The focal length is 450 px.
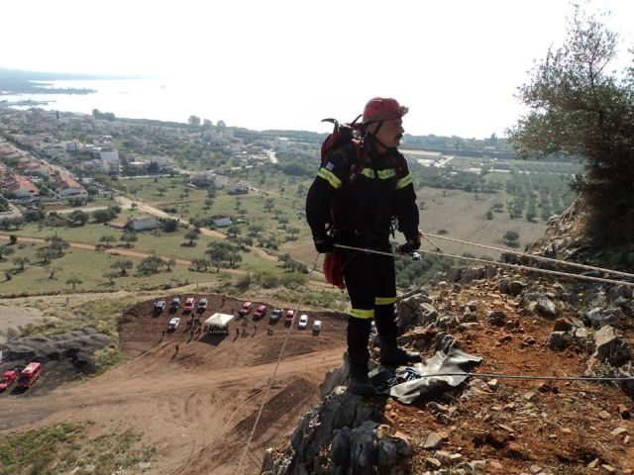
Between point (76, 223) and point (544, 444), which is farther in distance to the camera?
point (76, 223)

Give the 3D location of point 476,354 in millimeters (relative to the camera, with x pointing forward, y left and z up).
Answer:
(5289, -1871, -1373)

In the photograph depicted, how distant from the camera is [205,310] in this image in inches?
917

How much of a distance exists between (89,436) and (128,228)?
4490 cm

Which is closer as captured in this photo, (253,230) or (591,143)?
(591,143)

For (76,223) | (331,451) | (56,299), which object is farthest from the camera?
(76,223)

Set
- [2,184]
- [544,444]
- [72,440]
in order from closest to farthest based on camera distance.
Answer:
[544,444], [72,440], [2,184]

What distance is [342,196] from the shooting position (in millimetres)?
4578

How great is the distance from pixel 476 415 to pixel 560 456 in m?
0.77

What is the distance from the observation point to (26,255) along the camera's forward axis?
43.6 metres

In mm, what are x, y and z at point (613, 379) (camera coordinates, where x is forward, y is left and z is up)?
(4148, -2722, -1304)

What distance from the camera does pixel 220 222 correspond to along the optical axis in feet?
205

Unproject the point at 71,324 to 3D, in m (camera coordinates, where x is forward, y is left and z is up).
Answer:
(22.42, 12.16, -4.30)

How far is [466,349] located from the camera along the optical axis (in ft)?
17.7

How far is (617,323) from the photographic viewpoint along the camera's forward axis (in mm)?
5434

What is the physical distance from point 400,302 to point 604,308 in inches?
115

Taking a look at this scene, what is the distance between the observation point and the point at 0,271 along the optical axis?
125 feet

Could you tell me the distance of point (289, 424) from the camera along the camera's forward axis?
14078 millimetres

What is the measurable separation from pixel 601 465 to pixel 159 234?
2165 inches

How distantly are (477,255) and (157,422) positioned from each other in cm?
3948

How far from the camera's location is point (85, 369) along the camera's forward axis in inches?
725

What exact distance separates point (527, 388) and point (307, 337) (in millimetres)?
16125

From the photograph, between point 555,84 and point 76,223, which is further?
point 76,223
